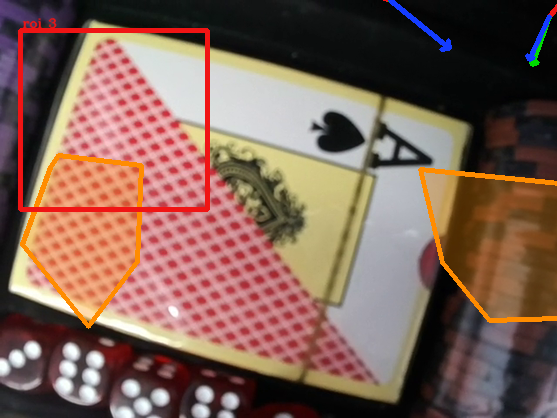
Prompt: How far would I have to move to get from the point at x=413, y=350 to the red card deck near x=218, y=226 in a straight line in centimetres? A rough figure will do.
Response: 5

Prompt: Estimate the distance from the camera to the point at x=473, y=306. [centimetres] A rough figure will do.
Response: 9

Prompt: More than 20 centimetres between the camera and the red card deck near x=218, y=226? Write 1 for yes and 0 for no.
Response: 0

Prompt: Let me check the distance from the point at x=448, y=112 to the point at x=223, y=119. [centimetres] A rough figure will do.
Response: 5

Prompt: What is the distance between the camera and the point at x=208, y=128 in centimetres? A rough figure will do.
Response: 9

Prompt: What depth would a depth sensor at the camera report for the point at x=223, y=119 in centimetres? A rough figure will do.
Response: 9

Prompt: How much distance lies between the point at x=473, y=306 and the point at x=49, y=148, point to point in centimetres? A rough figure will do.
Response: 10

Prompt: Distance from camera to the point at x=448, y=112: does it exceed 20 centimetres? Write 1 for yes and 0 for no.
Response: 0

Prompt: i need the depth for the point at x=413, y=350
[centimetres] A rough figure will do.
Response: 9

